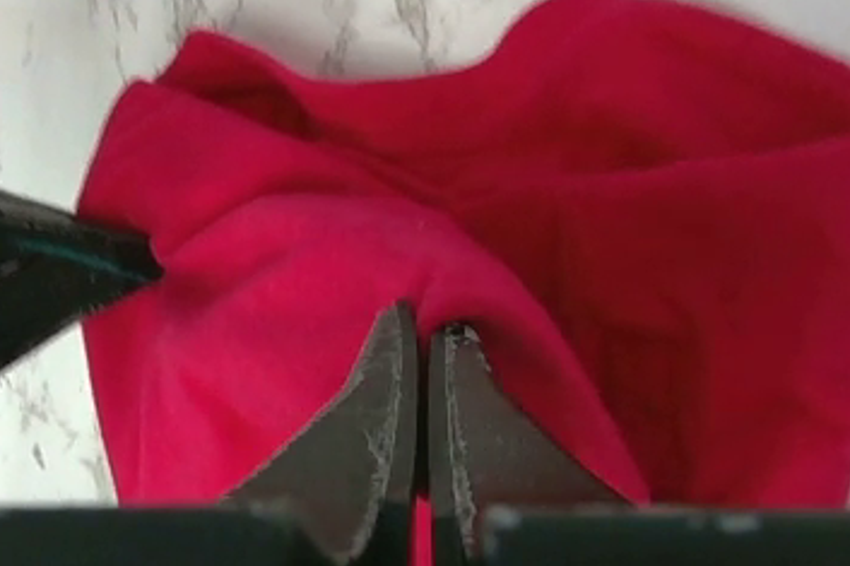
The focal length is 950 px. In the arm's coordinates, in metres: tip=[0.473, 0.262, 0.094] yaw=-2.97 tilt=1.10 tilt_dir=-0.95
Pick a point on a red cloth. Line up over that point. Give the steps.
Red cloth: pixel (646, 198)
Going straight down, the gripper lands at: (619, 315)
Error right in the image ≈ 0.007 m
Error up in the image ≈ 0.024 m
Image right, in the arm's axes = (cos(yaw), sin(yaw)) = (cos(-2.97), sin(-2.97)) = (-0.985, -0.171)
Image up, in the arm's axes = (-sin(yaw), cos(yaw)) = (0.171, -0.985)
Move = error right × image right + error up × image up = 0.007 × (-0.985, -0.171) + 0.024 × (0.171, -0.985) = (-0.003, -0.025) m
Goal = tip + move = (0.473, 0.262) + (-0.003, -0.025) = (0.470, 0.237) m
Length of the move = √((-0.003)² + (-0.025)²) = 0.025 m
Lined up before moving (within 0.02 m)? 0.025 ≥ 0.02, so no
